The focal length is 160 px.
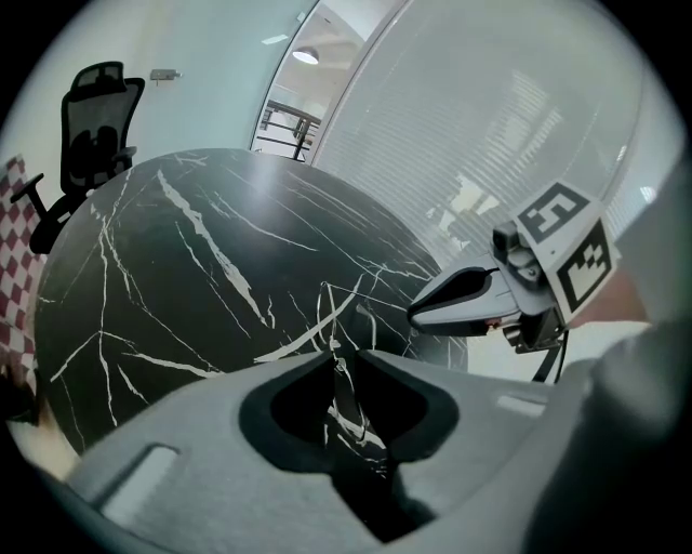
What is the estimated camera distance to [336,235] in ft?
0.96

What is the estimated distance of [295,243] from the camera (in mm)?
224

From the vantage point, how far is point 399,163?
55.7 cm

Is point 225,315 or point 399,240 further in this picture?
point 399,240

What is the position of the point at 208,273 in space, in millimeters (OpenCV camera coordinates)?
(-135, 1, 135)

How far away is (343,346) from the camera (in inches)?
6.07

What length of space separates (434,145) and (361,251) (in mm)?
542

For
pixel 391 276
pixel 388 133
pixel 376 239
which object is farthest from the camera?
pixel 388 133

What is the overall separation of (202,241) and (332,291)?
16.5 cm

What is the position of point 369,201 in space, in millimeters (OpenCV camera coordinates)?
(90, -251, 551)

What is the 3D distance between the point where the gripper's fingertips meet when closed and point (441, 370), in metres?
0.06

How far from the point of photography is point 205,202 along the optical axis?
192mm

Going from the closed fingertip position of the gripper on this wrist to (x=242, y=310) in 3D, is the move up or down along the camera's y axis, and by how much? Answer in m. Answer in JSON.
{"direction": "up", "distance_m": 0.019}

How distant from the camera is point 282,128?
1439 mm

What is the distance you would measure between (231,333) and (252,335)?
1.7cm

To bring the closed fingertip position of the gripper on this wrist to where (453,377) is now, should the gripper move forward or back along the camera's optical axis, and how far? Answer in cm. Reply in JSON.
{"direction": "back", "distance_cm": 4.8}

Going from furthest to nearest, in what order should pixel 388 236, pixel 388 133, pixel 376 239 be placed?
1. pixel 388 133
2. pixel 388 236
3. pixel 376 239

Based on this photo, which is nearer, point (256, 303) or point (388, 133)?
point (256, 303)

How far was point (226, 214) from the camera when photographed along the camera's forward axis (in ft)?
0.65

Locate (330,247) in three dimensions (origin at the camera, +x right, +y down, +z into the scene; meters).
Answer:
(-0.021, -0.040, 0.258)

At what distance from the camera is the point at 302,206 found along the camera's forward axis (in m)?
0.31

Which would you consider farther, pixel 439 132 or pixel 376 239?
pixel 439 132

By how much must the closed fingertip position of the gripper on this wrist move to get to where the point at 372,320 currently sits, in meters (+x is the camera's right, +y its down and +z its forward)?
(0.027, 0.006, 0.084)

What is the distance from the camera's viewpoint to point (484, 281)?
0.13m

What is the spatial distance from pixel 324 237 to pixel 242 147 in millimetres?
1661

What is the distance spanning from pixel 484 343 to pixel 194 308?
855 millimetres

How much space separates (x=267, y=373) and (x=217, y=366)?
0.199ft
